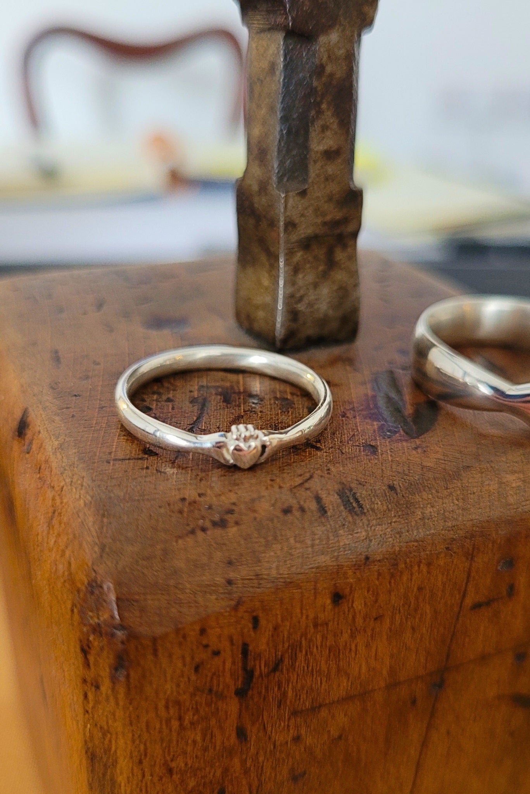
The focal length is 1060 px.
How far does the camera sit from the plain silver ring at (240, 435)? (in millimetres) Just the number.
92
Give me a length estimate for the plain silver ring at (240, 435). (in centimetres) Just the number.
2.0
